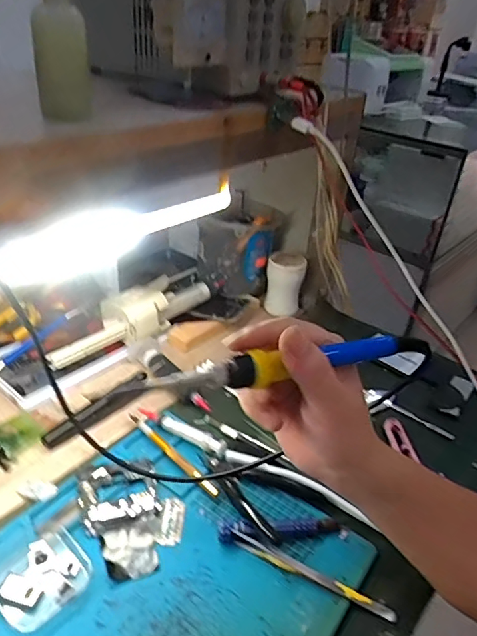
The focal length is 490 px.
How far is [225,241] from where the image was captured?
677 mm

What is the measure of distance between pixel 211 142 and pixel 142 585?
0.357 m

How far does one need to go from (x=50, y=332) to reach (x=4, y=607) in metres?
0.324

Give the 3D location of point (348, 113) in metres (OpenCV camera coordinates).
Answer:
(0.123, -0.229, 0.542)

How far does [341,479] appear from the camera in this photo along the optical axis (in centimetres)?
32.2

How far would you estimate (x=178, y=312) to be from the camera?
0.629 m

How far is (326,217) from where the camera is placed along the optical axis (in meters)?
0.593

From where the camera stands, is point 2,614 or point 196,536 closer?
point 2,614

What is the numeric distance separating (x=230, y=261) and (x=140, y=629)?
46.7 cm

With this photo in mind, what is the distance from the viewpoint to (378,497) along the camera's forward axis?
323 mm

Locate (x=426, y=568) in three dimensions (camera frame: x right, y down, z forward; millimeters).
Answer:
(139, 185, 359)

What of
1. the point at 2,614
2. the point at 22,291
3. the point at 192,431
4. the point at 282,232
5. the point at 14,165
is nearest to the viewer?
the point at 14,165

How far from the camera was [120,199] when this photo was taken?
39.8 cm

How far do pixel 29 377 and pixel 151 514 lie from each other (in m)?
0.243

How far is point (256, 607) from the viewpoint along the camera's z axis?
36.0 cm

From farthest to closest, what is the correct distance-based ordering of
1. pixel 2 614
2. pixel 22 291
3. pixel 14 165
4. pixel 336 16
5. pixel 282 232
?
pixel 336 16 → pixel 282 232 → pixel 22 291 → pixel 2 614 → pixel 14 165

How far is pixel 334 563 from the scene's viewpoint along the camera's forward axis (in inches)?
15.42

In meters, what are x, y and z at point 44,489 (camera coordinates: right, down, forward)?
(-0.172, 0.152, 0.431)

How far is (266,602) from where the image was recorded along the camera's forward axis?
363mm

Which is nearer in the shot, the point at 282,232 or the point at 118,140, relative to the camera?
the point at 118,140

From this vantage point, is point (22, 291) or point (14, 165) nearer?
point (14, 165)

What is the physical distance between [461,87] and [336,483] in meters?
2.129

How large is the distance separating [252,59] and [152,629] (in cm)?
48.8
